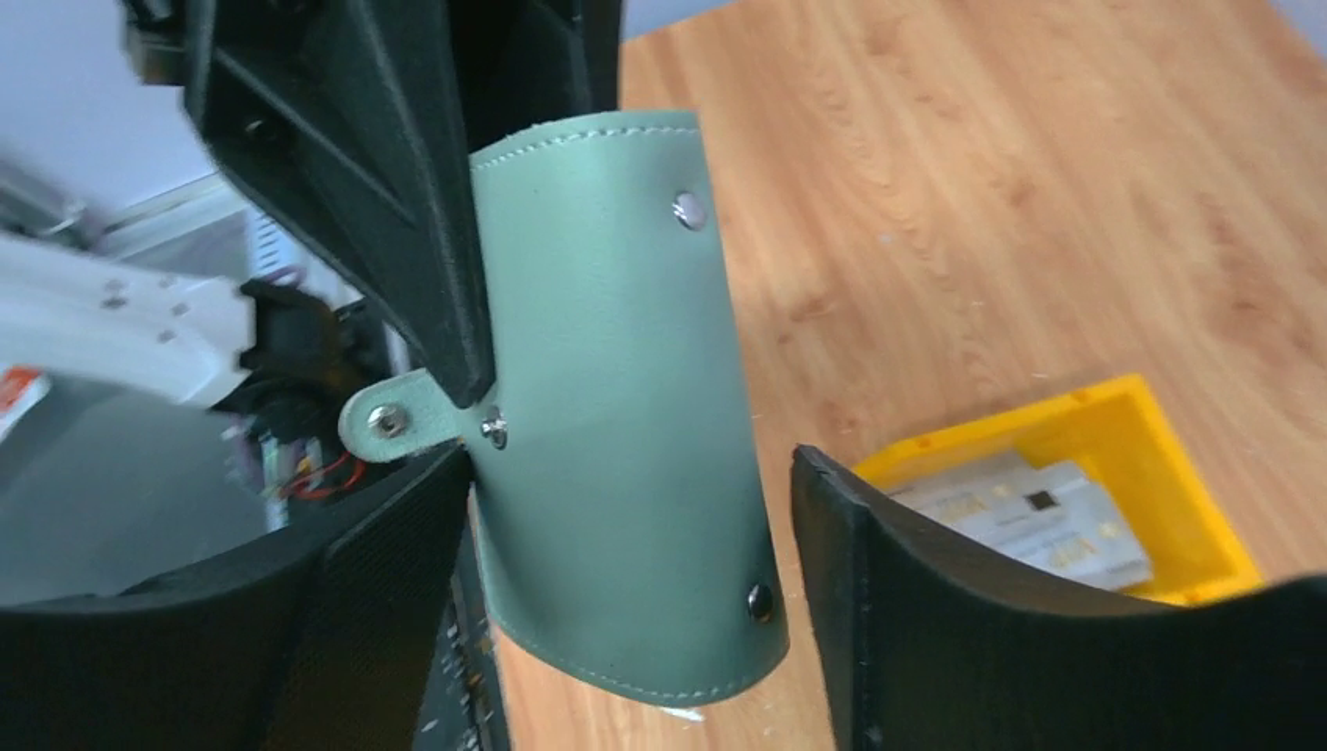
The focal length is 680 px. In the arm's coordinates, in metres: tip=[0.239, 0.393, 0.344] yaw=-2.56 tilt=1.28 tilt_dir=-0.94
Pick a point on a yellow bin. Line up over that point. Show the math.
Yellow bin: pixel (1099, 426)
Spot straight below the gripper: (630, 459)
Offset right in the picture: about 0.228 m
Offset up in the picture: about 0.087 m
Picture right, in the arm's axes = (cos(yaw), sin(yaw)) = (cos(-2.56), sin(-2.56)) = (-0.836, -0.549)
Picture up, in the arm's axes = (-sin(yaw), cos(yaw)) = (0.549, -0.836)
Move = offset right * picture right + offset up * picture up = 0.228 * (-0.836, -0.549) + 0.087 * (0.549, -0.836) = (-0.143, -0.198) m
New position = tip + move = (0.239, 0.393) + (-0.143, -0.198) = (0.096, 0.195) m
Distance to move = sqrt((-0.143)^2 + (-0.198)^2) = 0.244 m
Lined up before moving (within 0.02 m)? 0.244 >= 0.02, so no
